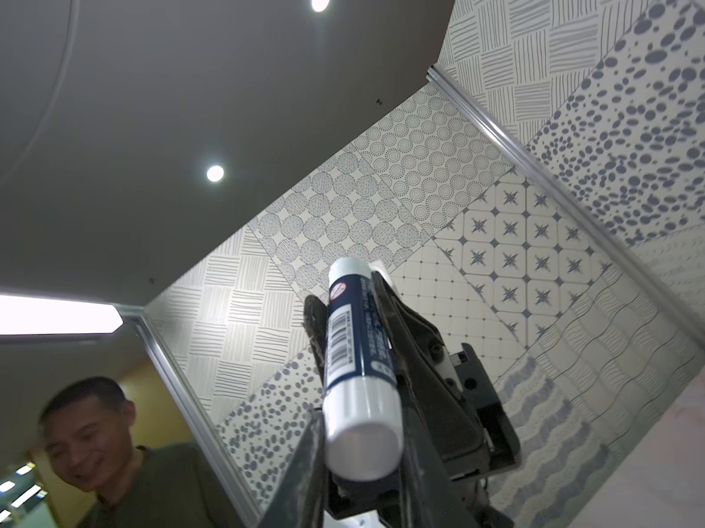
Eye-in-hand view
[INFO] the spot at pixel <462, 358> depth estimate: 17.6 centimetres
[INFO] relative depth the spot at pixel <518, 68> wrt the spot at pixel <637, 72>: 16.5 centimetres
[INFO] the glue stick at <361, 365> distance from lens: 9.1 centimetres
